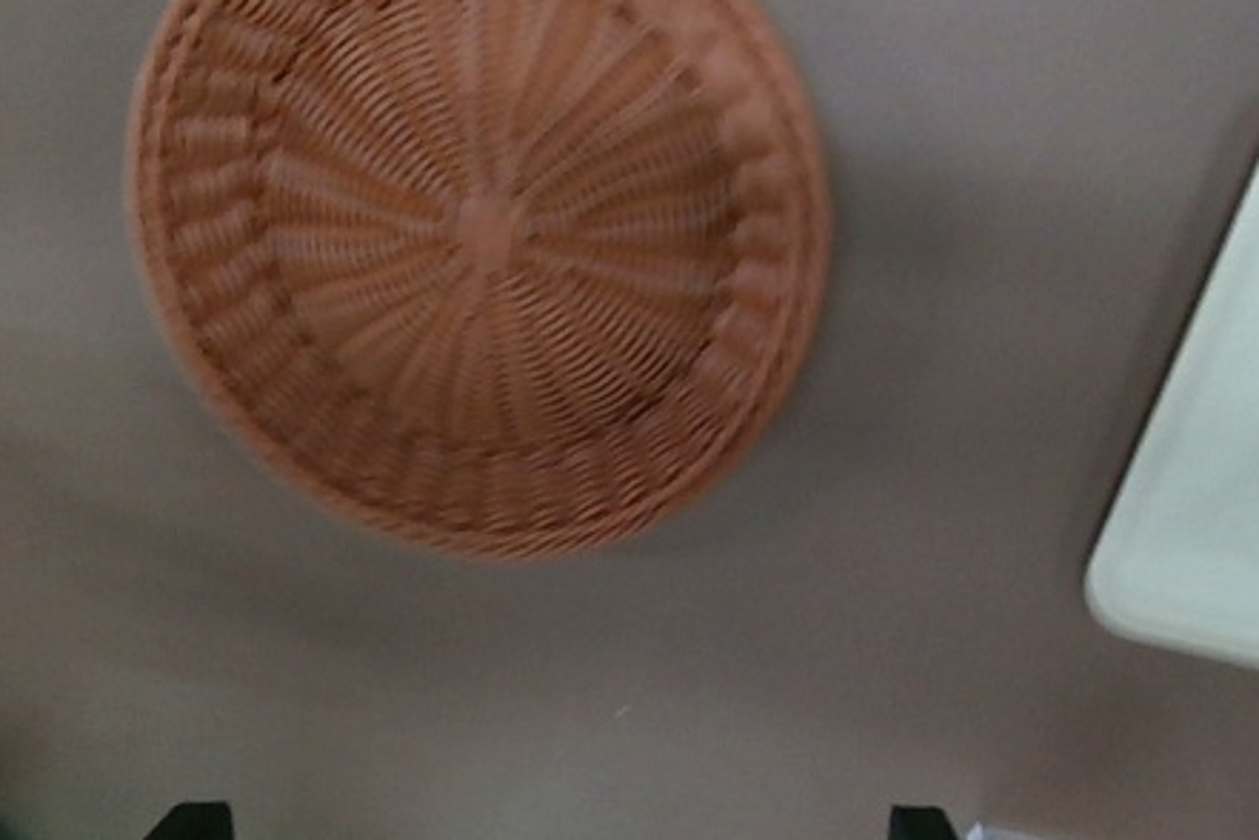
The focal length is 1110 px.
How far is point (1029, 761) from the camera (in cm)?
59.2
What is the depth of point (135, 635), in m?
0.63
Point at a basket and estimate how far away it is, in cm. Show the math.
Position in the image: (483, 192)
Edge pixels: (132, 201), (826, 201)
Size in the image = 826 - 132 = 694 px
Real size ≈ 29.0 cm
Distance from the camera = focal length × real size / size in the image = 1110 × 29.0 / 694 = 46.4 cm
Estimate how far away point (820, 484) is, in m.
0.54
